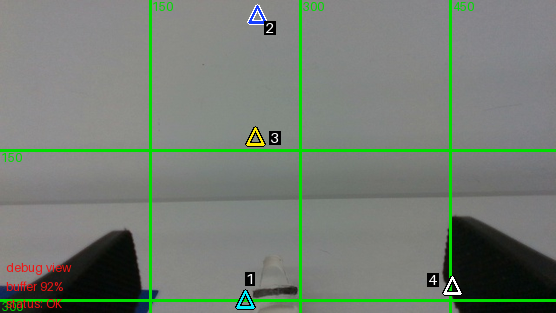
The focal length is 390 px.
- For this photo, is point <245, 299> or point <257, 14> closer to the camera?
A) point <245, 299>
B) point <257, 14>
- A
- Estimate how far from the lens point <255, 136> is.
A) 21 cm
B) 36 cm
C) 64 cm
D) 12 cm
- C
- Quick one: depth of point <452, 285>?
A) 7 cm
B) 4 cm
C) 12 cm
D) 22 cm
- C
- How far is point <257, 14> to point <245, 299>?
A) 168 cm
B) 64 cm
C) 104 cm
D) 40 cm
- D
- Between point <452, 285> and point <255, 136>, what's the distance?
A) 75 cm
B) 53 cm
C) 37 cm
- B
